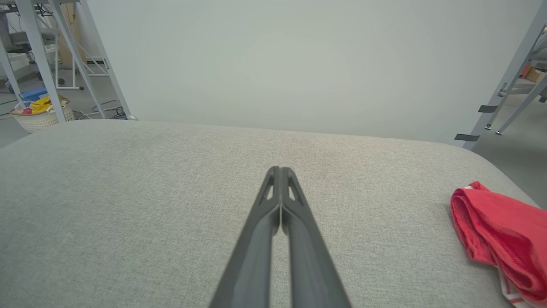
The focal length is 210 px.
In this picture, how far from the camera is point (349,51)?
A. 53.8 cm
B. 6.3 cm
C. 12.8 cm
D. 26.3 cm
A. 53.8 cm
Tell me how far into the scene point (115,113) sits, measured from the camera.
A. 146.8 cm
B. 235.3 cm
A. 146.8 cm
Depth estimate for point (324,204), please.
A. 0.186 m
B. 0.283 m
B. 0.283 m
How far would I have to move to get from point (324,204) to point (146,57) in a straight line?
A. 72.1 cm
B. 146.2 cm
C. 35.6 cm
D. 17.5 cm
A. 72.1 cm
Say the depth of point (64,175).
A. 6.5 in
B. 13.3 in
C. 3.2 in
B. 13.3 in
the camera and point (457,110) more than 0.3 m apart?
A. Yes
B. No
A. Yes
